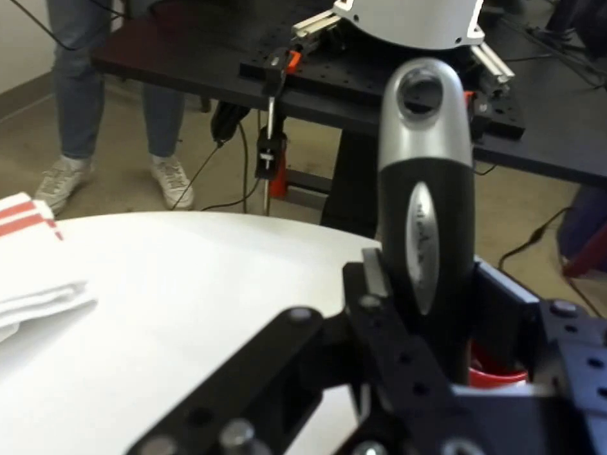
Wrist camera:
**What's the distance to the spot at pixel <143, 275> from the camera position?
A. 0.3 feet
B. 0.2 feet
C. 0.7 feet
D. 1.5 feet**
D.

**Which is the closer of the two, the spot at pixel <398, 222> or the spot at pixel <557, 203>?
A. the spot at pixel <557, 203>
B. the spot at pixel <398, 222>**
B.

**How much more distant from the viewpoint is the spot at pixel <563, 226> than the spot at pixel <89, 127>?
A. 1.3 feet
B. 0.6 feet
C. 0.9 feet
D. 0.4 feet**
C.

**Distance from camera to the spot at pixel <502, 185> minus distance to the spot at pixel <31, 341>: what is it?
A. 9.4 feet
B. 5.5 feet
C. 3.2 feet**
B.

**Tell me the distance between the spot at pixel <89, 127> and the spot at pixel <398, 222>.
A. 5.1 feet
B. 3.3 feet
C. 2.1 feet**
A.

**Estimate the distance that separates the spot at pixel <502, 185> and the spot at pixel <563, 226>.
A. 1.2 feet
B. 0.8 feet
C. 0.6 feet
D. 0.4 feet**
A.

